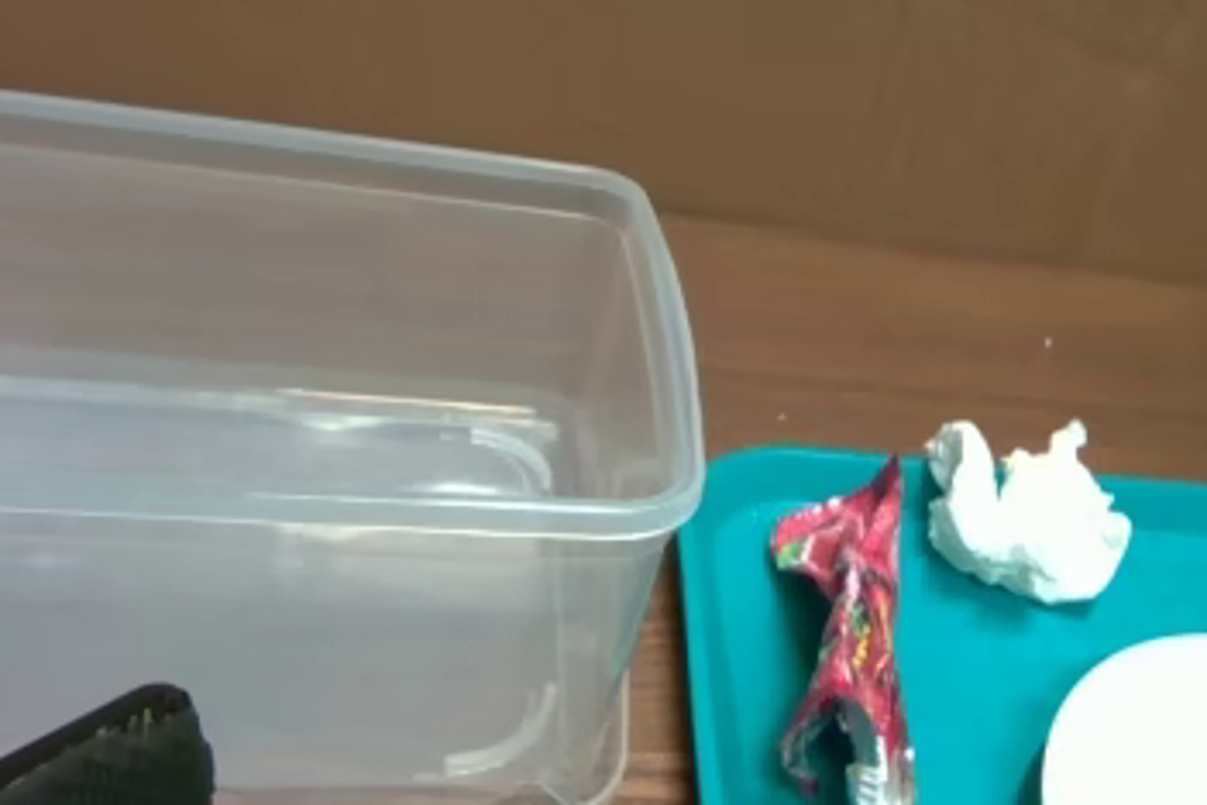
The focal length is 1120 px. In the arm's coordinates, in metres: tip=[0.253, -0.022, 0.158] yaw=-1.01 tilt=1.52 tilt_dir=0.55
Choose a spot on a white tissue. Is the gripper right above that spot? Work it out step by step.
White tissue: pixel (1036, 538)
Where the gripper would land: below the image
Gap right in the image ~ 0.132 m
Gap up in the image ~ 0.232 m
Image right, in the arm's axes = (cos(yaw), sin(yaw)) = (cos(-1.01), sin(-1.01)) = (0.532, -0.847)
Image up, in the arm's axes = (-sin(yaw), cos(yaw)) = (0.847, 0.532)
Move = gap right * image right + gap up * image up = 0.132 * (0.532, -0.847) + 0.232 * (0.847, 0.532) = (0.267, 0.012) m
Goal = tip + move = (0.253, -0.022) + (0.267, 0.012) = (0.520, -0.010) m
Distance to move = sqrt(0.267**2 + 0.012**2) = 0.267 m
Lined up (within 0.02 m)? 0.267 >= 0.02, so no
